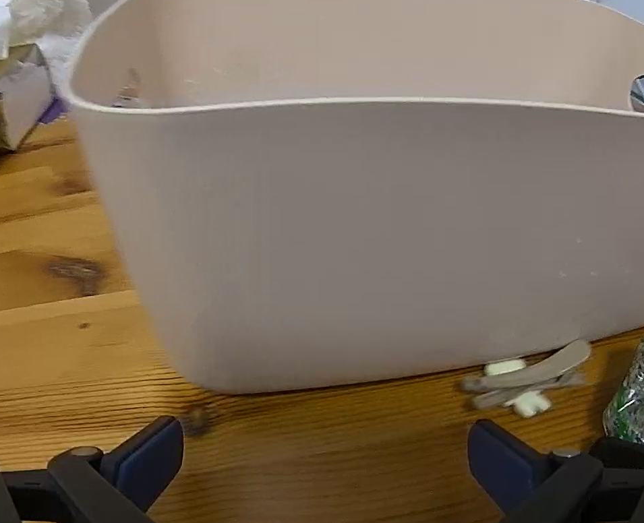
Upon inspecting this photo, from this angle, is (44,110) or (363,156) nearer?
(363,156)

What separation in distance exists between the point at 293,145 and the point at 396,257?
45 mm

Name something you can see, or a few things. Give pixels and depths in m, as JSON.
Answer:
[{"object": "large beige plastic tub", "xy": [428, 201], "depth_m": 0.120}]

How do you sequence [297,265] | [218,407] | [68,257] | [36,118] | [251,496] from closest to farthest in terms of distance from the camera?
[297,265] → [251,496] → [218,407] → [68,257] → [36,118]

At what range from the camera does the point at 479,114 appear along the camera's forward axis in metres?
0.10

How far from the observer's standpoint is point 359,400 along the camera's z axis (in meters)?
0.18

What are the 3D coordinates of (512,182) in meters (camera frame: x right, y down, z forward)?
(0.048, -0.021, 0.120)

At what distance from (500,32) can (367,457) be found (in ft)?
0.90

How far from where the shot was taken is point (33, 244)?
25.4 cm

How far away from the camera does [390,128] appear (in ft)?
0.34

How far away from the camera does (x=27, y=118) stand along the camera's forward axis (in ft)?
1.18

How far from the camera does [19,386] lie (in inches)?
7.20

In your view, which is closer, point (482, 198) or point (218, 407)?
point (482, 198)

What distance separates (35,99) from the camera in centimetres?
37.3

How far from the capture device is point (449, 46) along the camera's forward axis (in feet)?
0.97

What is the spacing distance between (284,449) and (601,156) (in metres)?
0.14

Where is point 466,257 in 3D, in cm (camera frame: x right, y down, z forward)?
(4.0, -0.2, 13.8)

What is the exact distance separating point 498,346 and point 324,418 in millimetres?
70
